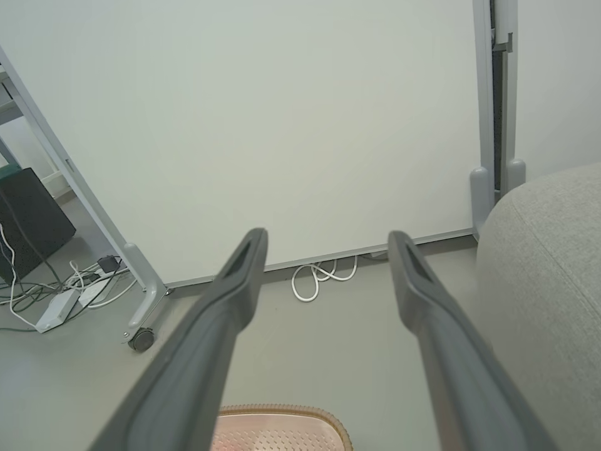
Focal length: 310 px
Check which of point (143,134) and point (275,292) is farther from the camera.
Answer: Point (275,292)
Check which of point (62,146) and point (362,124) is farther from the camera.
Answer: Point (62,146)
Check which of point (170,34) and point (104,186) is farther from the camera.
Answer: Point (104,186)
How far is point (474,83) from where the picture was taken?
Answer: Roughly 57.3 cm
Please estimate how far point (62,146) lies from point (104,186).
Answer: Roughly 13.0 cm
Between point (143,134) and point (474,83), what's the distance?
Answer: Roughly 73.5 cm
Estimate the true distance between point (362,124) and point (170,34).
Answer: Roughly 42.5 cm
